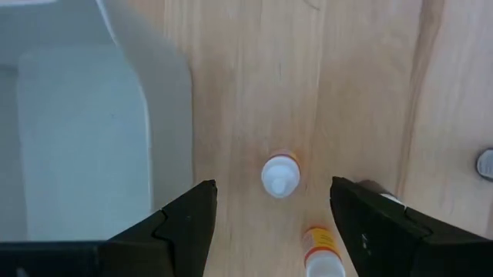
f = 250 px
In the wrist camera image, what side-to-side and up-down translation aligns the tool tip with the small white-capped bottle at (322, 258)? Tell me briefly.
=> Move the gripper 2.6 centimetres right and 3.9 centimetres down.
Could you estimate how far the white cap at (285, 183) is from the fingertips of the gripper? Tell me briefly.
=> That's about 1.1 centimetres.
